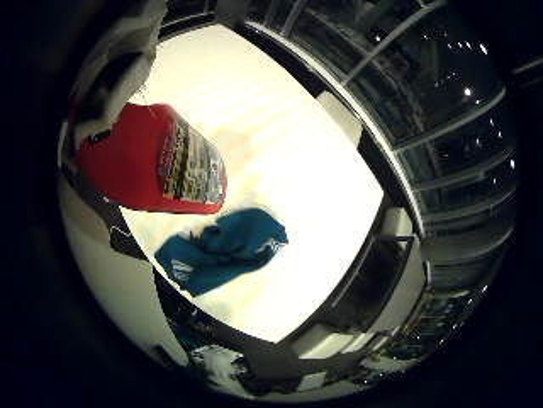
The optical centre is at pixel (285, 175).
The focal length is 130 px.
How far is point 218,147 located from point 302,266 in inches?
18.89

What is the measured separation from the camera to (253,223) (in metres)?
0.28

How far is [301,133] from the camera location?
0.51 metres

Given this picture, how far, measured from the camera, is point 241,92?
0.45 metres

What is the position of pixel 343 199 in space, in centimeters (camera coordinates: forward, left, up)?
(50.3, -23.3, -12.6)

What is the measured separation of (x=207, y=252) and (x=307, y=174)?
0.39 meters

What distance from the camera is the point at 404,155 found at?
182.1cm

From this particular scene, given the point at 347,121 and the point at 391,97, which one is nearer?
the point at 347,121

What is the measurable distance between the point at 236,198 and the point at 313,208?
260 millimetres

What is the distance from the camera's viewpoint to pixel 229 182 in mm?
355

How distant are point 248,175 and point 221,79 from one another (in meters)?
0.44

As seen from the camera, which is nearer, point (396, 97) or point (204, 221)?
point (204, 221)

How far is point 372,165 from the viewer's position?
2.08 meters

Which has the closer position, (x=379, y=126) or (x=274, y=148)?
(x=274, y=148)

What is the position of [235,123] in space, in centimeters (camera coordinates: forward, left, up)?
(40.9, 18.3, 16.0)

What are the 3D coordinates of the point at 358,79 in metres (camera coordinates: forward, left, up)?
(2.059, -1.457, 1.856)

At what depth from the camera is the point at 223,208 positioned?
0.33m

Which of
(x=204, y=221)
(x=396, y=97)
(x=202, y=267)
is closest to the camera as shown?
(x=202, y=267)

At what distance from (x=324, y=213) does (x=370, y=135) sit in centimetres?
144.2

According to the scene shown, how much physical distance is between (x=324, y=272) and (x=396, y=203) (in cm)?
247.6

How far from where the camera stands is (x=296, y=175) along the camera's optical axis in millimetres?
447

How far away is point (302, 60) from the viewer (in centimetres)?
131.7

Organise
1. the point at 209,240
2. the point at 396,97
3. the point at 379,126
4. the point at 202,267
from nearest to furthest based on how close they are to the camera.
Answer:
the point at 202,267
the point at 209,240
the point at 379,126
the point at 396,97
